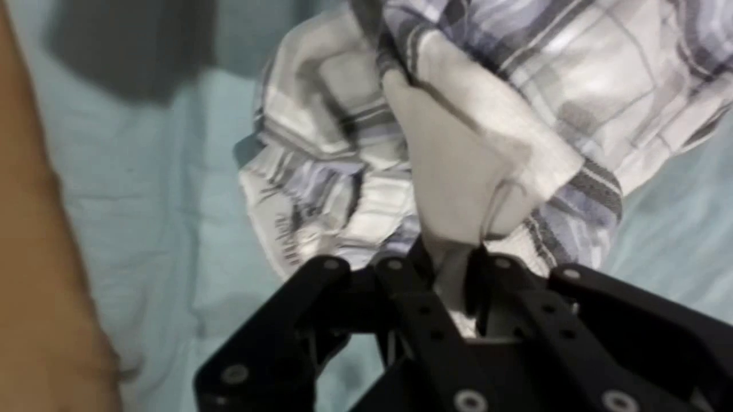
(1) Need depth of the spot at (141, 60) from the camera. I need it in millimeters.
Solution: 243mm
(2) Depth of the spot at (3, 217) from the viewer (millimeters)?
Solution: 250mm
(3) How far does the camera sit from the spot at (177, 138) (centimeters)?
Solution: 28.7cm
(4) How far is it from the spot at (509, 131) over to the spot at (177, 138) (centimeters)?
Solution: 22.9cm
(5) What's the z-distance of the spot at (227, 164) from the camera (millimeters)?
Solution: 322mm
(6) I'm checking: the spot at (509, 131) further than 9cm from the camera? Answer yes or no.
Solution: yes
